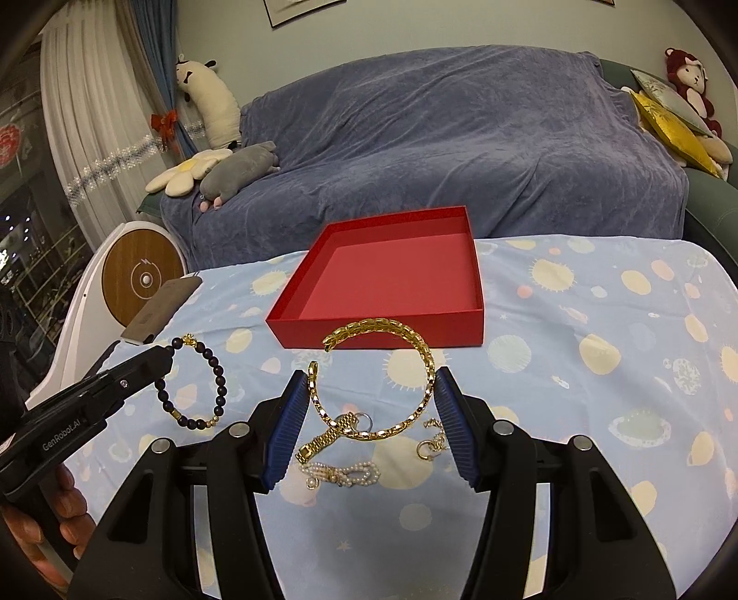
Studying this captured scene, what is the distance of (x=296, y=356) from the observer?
327 millimetres

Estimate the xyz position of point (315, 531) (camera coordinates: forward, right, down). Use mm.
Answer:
(167, -43, 185)

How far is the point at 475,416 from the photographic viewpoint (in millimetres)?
80

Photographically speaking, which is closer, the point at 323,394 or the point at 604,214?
the point at 323,394

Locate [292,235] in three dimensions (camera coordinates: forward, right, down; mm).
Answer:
(978, -277, -229)

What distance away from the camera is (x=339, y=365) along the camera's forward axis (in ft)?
0.990

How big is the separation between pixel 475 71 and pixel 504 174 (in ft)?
2.264

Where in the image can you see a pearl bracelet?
(342, 475)

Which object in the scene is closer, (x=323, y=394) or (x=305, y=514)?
(x=305, y=514)

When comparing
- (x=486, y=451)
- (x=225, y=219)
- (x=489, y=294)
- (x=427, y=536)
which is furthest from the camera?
(x=225, y=219)

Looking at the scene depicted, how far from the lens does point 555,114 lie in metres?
0.801

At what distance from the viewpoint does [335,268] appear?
456mm

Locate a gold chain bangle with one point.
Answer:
[378,369]

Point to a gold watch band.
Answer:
[329, 438]

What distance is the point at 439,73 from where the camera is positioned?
945 millimetres

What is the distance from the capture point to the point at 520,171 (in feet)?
2.268

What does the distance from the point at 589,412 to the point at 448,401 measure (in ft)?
0.647

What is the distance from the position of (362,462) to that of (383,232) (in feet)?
1.188

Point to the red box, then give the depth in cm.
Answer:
[392, 281], 39.2 cm

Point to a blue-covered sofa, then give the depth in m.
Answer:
[437,147], 0.892 m

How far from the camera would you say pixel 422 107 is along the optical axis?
3.217ft

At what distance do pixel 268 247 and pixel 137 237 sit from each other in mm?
617
